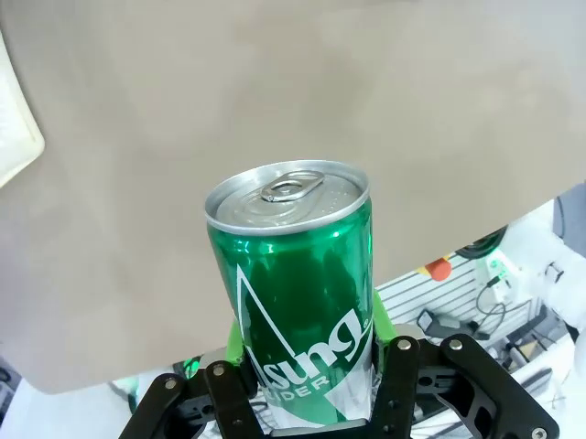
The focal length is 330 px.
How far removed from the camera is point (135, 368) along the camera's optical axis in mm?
448

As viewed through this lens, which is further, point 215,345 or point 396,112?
point 215,345

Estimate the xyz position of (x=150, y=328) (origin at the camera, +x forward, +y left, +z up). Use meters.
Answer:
(0.416, 0.196, -0.144)

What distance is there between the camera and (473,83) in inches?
12.74

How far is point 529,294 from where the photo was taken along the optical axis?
1.742 ft

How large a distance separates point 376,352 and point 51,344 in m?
0.535

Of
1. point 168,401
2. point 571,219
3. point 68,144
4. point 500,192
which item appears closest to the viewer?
point 168,401

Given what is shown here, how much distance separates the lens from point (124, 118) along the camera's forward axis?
29.5 cm

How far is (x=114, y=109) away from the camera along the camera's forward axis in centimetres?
28.9

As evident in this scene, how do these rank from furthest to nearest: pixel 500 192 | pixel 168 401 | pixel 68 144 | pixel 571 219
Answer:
pixel 571 219, pixel 500 192, pixel 68 144, pixel 168 401

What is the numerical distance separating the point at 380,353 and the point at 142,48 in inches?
12.61

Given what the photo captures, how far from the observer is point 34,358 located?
42.3 centimetres

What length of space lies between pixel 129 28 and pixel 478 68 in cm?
37.9

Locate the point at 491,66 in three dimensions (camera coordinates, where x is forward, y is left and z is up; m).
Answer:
(0.316, -0.236, 0.189)

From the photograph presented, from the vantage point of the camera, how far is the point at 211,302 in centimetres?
40.7

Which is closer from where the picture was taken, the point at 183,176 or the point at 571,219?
the point at 183,176

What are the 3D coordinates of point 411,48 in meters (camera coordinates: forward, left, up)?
(0.301, -0.124, 0.185)

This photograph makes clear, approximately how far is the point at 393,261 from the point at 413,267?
3.5 cm

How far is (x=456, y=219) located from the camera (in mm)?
402

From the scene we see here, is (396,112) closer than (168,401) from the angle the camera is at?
No

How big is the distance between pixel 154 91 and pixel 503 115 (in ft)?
1.325

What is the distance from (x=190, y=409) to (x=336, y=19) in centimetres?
33.0

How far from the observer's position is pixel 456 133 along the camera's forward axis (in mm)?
349
